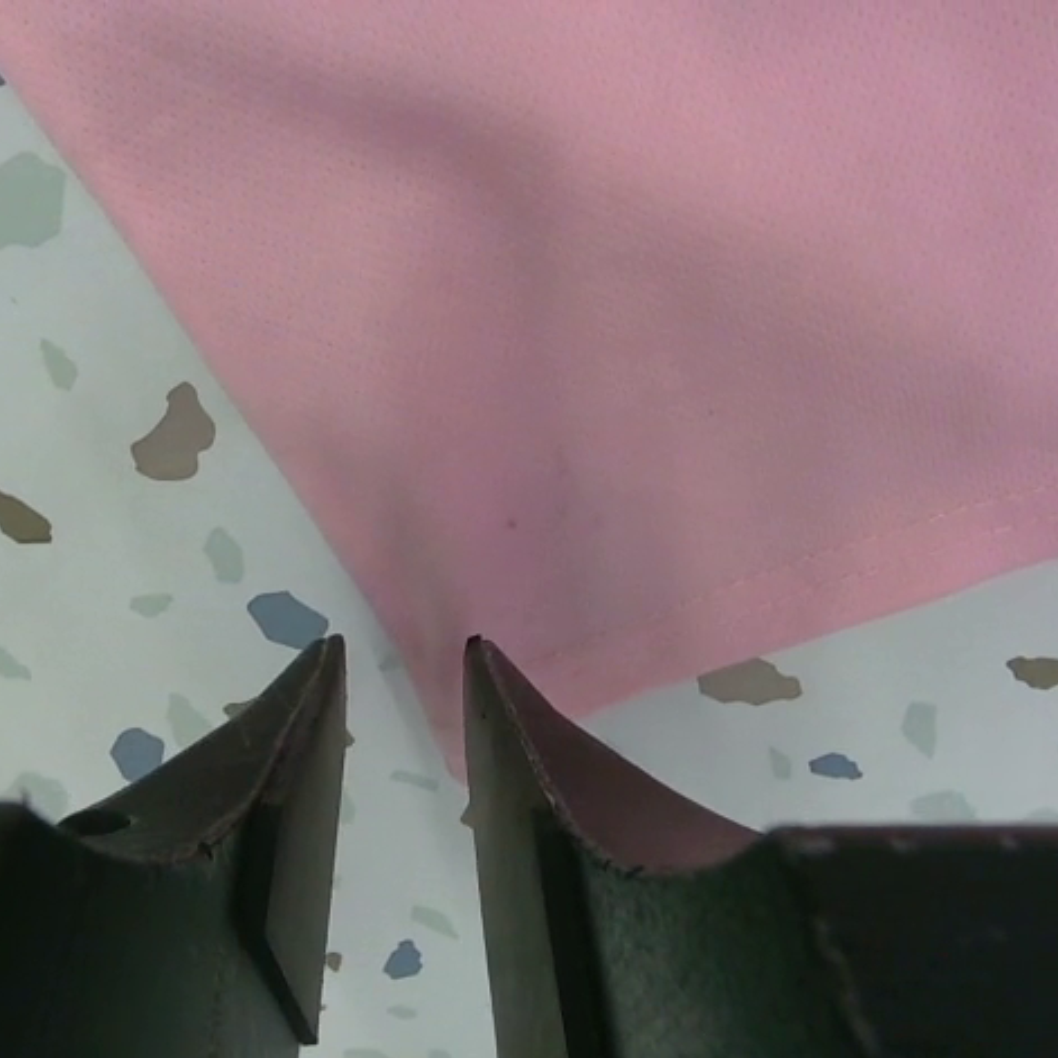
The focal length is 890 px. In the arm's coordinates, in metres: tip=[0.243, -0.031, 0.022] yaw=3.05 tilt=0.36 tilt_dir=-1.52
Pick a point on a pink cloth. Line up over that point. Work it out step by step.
Pink cloth: pixel (663, 338)
Where the gripper would land: (406, 607)
Gap right in the picture ~ 0.037 m
Gap up in the picture ~ 0.055 m
Picture right, in the arm's axes = (cos(yaw), sin(yaw)) = (cos(3.05), sin(3.05)) = (-0.996, 0.091)
Picture up, in the arm's axes = (-sin(yaw), cos(yaw)) = (-0.091, -0.996)
Move = gap right * picture right + gap up * picture up = 0.037 * (-0.996, 0.091) + 0.055 * (-0.091, -0.996) = (-0.042, -0.051) m
Goal = tip + move = (0.243, -0.031) + (-0.042, -0.051) = (0.201, -0.082) m
Distance to move = sqrt((-0.042)**2 + (-0.051)**2) = 0.066 m
Lined up to begin with (within 0.02 m)? 0.066 >= 0.02, so no
